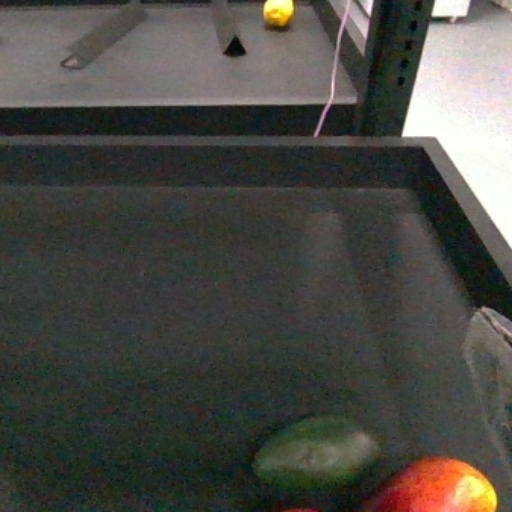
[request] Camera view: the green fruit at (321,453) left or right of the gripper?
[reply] Right
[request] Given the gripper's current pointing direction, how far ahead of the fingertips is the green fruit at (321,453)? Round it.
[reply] ~9 in
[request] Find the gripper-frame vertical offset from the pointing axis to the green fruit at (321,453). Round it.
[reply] 13 in down
